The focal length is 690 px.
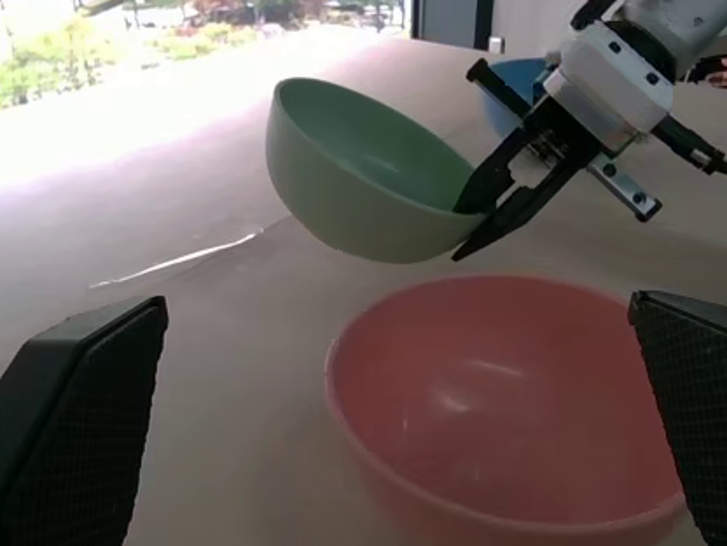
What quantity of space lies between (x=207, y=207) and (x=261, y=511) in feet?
0.863

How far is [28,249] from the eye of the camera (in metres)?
0.420

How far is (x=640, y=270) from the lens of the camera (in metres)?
0.389

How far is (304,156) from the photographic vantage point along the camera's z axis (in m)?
0.294

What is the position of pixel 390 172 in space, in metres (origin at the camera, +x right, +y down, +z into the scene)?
(0.015, -0.057, 0.390)

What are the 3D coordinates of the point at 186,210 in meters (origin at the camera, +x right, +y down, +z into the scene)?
(-0.120, -0.042, 0.462)

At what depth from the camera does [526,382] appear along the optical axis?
11.70 inches

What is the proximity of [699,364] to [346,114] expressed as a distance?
0.321 metres

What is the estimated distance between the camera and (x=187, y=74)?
29.82 inches

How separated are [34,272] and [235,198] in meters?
0.141

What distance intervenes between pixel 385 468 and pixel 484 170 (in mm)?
166

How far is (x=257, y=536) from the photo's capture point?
240 mm

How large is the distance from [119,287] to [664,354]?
0.335 meters

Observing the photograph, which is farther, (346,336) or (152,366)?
(346,336)

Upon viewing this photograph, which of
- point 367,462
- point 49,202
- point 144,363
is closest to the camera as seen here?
point 144,363

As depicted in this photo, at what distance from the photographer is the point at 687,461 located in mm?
89

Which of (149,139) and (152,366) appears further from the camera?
(149,139)

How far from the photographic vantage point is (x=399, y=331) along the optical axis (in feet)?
0.945

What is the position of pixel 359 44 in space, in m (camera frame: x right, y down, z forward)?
(-0.006, -0.286, 0.860)

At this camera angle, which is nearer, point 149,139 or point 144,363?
point 144,363

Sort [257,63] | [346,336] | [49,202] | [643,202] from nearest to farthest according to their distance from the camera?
[346,336], [643,202], [49,202], [257,63]

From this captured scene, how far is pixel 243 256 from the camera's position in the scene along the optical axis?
407 millimetres

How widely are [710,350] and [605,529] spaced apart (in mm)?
120
